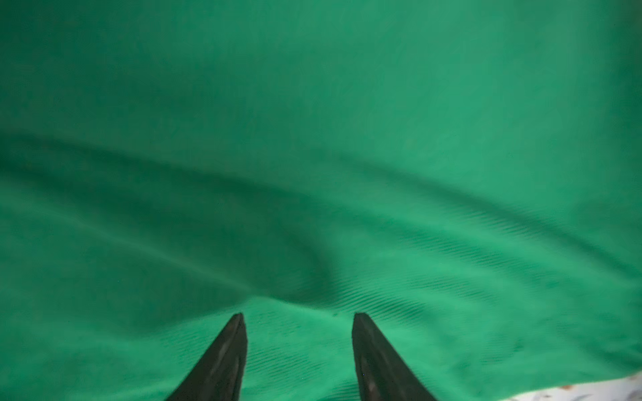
<question>Find the depth of the point at 474,206.</question>
<answer>10.2 cm.</answer>
<question>Find the depth of the point at 126,196.</question>
<answer>8.6 cm.</answer>
<question>Find the depth of the point at 128,347.</question>
<answer>10.3 cm.</answer>
<question>Find the depth of the point at 331,128.</question>
<answer>8.8 cm.</answer>
<question>Find the depth of the point at 418,220.</question>
<answer>10.3 cm.</answer>
<question>Find the depth of the point at 349,200.</question>
<answer>9.8 cm.</answer>
<question>Quick one: depth of the point at 408,42?</question>
<answer>8.3 cm.</answer>
<question>Estimate the true distance between the point at 128,347 and the point at 349,200.</question>
<answer>11.9 cm.</answer>
